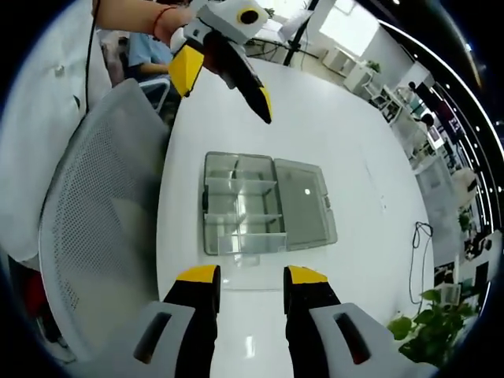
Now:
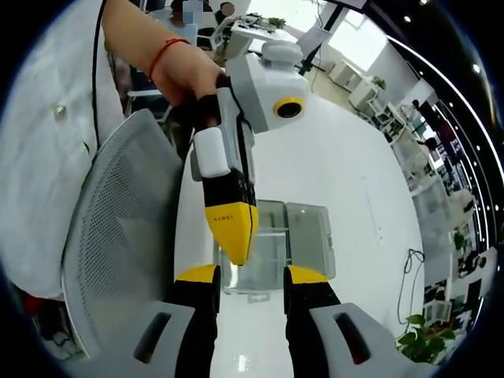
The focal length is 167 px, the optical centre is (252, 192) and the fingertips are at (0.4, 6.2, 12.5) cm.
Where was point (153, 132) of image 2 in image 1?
[137, 100]
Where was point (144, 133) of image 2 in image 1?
[129, 99]
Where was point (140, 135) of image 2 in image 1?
[125, 101]
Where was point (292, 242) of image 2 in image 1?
[283, 199]
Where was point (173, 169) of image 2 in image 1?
[159, 137]
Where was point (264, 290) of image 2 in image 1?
[254, 254]
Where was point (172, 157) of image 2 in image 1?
[158, 125]
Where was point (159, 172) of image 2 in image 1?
[144, 137]
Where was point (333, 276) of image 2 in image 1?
[335, 241]
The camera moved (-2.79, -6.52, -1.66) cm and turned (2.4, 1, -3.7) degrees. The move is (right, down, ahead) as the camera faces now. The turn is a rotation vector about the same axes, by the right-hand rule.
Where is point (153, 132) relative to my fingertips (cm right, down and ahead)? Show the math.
Same point in image 1: (137, 100)
Lens distortion: too large to triangulate
Estimated depth ~ 22.4 cm
Right of the camera ~ -16.2 cm
Down from the camera ~ -9.8 cm
Offset = (right, down, depth) - fingertips = (-16.2, -9.8, 22.4) - (0.4, 6.2, 12.5) = (-16.6, -16.0, 9.9) cm
Between the fingers? no
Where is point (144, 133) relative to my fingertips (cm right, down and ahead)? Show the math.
Same point in image 1: (129, 99)
Lens distortion: too large to triangulate
Estimated depth ~ 20.5 cm
Right of the camera ~ -16.6 cm
Down from the camera ~ -9.1 cm
Offset = (right, down, depth) - fingertips = (-16.6, -9.1, 20.5) - (0.4, 6.2, 12.5) = (-17.0, -15.3, 8.0) cm
Between the fingers? no
